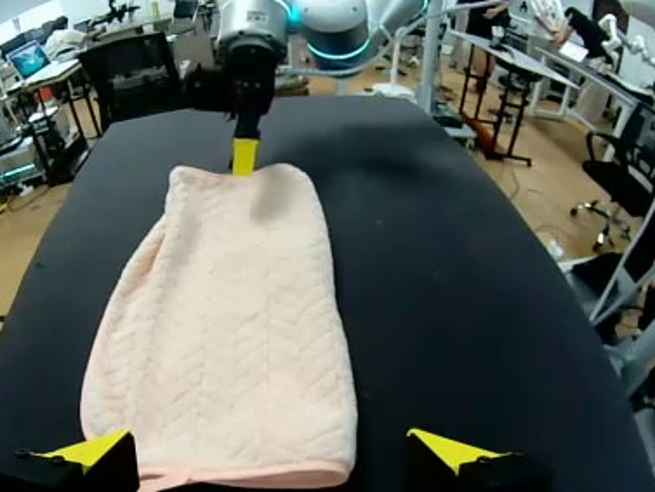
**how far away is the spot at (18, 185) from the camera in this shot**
The spot at (18, 185) sits about 66.0 inches away.

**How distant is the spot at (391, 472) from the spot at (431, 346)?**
The distance is about 4.8 inches.

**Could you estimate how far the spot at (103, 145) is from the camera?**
Close to 23.6 inches.

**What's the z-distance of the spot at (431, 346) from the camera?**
Somewhere near 12.5 inches.

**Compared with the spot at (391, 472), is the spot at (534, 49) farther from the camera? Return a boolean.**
true

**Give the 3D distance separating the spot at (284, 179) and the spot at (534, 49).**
It comes to 114.8 inches.

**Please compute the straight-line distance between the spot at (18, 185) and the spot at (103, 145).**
Close to 72.0 inches.

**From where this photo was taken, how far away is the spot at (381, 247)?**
Looks like 16.1 inches.

